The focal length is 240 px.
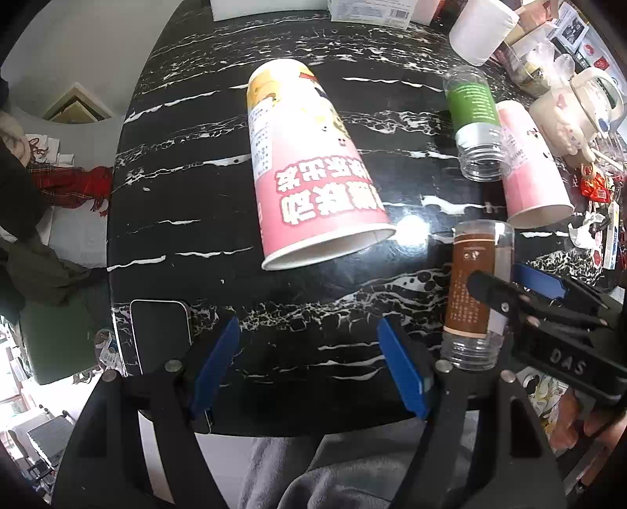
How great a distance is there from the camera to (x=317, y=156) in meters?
0.126

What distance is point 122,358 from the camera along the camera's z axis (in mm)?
191

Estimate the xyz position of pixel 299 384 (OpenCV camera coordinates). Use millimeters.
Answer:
(-9, 121, 193)

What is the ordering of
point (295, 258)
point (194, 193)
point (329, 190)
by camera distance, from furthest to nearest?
point (194, 193) → point (295, 258) → point (329, 190)

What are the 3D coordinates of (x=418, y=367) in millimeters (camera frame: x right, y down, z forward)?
(40, 44, 75)

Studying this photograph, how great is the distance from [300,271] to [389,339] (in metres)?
0.110

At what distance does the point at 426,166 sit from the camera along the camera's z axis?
20.9cm

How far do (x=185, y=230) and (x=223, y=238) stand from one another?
0.041m

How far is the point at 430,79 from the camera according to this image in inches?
8.67

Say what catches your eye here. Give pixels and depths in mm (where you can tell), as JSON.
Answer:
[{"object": "white teapot", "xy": [576, 105]}, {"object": "pink cartoon paper cup", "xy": [309, 165], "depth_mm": 124}, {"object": "black marble table", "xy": [176, 188], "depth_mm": 205}, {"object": "phone", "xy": [160, 336], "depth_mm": 186}]

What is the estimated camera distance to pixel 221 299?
19.7 cm

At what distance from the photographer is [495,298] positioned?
111 millimetres

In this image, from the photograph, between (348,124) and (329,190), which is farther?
(348,124)

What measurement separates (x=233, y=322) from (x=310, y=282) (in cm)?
9.8

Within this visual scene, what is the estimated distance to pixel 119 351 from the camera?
0.629ft

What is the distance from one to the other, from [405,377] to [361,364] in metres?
0.126

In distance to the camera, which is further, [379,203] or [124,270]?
[124,270]

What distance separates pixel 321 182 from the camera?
121 mm
